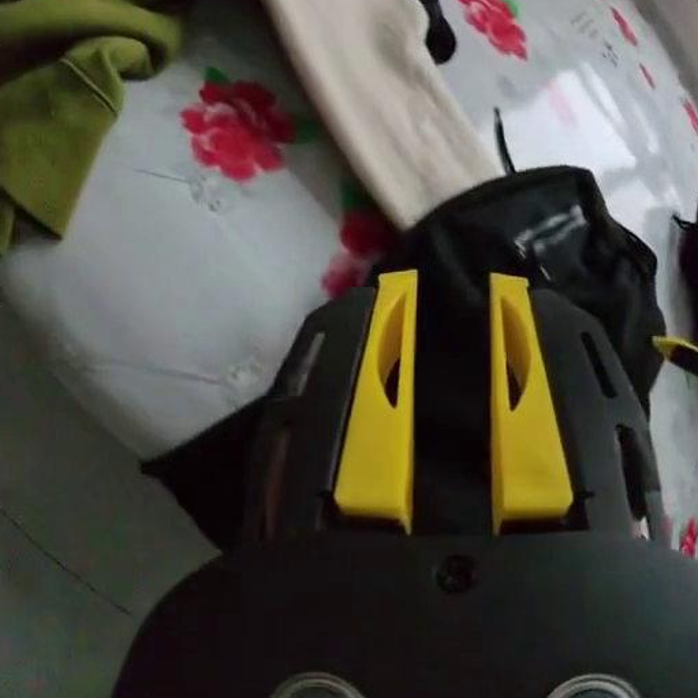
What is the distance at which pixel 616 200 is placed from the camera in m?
0.45

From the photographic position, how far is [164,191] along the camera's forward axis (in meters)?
0.22

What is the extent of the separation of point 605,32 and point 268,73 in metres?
0.89

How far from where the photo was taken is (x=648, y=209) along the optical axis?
502 millimetres

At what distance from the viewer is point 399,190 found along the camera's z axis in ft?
0.92

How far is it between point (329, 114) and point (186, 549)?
301 mm

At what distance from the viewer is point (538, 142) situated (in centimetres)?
38.0

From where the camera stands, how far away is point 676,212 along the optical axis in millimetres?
571

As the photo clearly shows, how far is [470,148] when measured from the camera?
1.046 ft

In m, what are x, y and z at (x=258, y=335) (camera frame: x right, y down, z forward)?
(-0.056, -0.007, 0.243)

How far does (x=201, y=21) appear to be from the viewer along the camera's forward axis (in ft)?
0.74

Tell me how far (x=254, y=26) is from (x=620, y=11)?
118.6cm

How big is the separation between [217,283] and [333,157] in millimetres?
129

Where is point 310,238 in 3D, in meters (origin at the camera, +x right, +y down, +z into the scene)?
(-0.028, -0.074, 0.262)

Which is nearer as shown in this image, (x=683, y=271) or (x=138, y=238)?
(x=138, y=238)

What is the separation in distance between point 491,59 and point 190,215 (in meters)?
0.40

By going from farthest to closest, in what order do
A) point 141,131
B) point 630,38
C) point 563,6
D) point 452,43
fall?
point 630,38 → point 563,6 → point 452,43 → point 141,131

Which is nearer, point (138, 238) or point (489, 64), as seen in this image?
point (138, 238)

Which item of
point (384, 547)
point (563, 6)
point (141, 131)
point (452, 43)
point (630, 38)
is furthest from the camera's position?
point (630, 38)

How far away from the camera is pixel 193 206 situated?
0.750 ft

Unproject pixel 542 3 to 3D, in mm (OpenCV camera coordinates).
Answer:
(307, -620, 441)

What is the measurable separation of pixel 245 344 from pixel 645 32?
4.965 feet

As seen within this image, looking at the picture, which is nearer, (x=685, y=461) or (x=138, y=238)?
(x=138, y=238)
